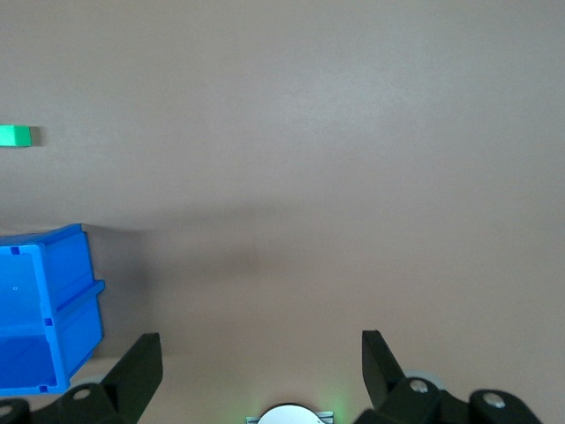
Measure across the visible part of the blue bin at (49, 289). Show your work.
True span ≈ 26.0 cm
Edge pixels: (52, 231), (52, 392)
Apparent span = 392 - 231 = 161 px
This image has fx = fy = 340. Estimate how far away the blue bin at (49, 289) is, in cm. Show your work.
Distance from the camera = focal length · true span / apparent span = 340 · 26.0 / 161 = 54.9 cm
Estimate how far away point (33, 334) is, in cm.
68.9
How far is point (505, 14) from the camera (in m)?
0.556
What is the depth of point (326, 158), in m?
0.612
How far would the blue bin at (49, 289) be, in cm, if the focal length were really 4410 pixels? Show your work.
Distance from the camera = focal length · true span / apparent span = 4410 · 26.0 / 161 = 712.2 cm
